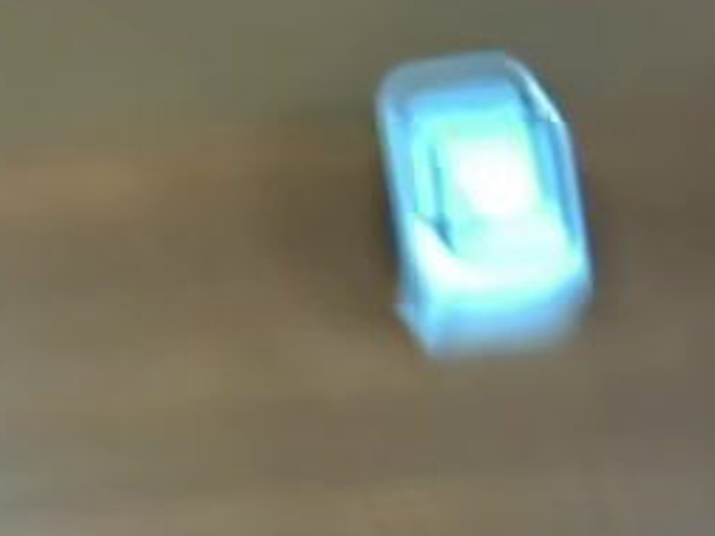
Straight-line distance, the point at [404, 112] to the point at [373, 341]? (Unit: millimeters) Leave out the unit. 131
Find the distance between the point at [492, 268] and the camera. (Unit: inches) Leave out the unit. 20.5
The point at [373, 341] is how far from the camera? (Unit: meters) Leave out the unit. 0.557
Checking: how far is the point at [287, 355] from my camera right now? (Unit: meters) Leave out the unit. 0.544
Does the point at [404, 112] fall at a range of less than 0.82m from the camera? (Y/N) Y
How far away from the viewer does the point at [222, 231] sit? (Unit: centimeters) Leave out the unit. 58.2
